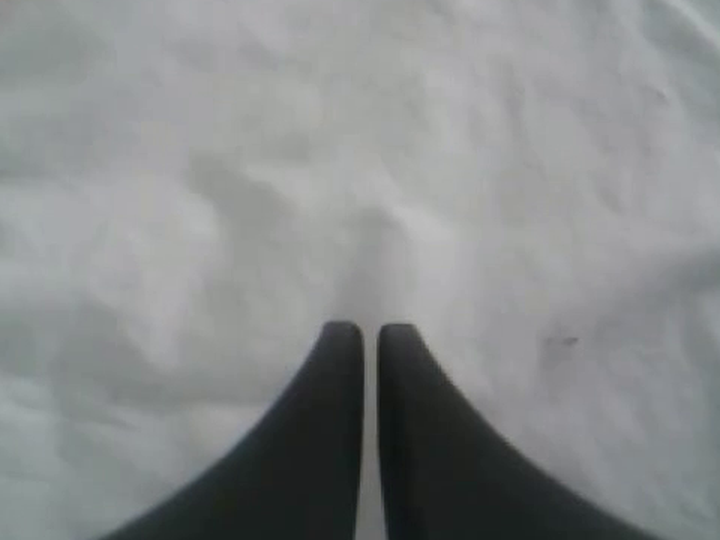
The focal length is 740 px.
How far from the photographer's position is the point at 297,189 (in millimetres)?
222

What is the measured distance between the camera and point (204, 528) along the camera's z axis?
7.0 cm

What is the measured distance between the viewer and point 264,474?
8.2 cm

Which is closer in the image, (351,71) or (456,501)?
(456,501)

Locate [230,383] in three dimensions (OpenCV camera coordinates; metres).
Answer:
(-0.037, 0.032, 0.215)

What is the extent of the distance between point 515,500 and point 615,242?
0.184m

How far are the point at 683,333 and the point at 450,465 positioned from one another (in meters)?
0.203

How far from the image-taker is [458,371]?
0.229 metres

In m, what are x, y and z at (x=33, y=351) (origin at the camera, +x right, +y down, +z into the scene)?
(-0.088, 0.022, 0.204)

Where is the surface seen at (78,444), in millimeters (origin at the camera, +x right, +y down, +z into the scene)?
(-75, 47, 204)

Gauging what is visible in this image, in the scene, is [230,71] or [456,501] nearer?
[456,501]

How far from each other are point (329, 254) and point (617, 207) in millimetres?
99

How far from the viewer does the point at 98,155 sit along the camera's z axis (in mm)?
210

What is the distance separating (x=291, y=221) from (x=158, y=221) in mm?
38

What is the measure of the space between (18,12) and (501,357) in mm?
173

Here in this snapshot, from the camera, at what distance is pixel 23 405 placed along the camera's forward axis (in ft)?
0.665

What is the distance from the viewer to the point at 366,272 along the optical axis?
8.86 inches

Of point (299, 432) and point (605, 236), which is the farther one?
point (605, 236)

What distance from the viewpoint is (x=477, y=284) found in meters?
0.232

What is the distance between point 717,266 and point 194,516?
0.233m

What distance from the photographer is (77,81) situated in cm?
20.9
